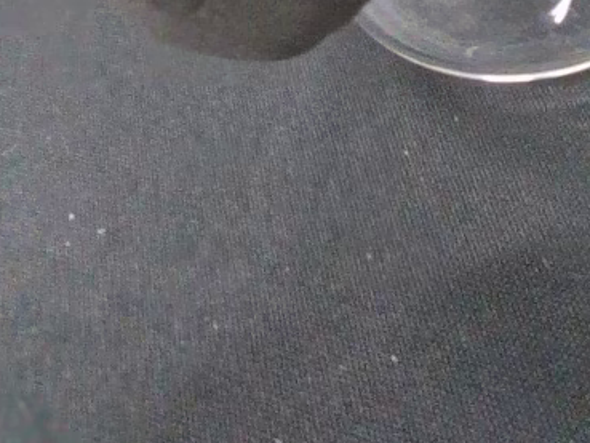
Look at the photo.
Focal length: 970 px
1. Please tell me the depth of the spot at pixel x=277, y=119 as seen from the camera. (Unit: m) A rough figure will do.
Somewhere near 0.16 metres.
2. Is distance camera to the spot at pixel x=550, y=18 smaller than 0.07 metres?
No.
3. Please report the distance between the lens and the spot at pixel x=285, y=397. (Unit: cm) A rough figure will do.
It's roughly 13 centimetres from the lens.
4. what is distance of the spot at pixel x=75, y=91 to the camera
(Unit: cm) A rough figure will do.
Maybe 17 centimetres.
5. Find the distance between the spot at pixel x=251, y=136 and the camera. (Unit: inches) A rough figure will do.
Somewhere near 6 inches.
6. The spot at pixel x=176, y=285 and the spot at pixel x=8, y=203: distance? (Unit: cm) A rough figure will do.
I'd say 4 centimetres.
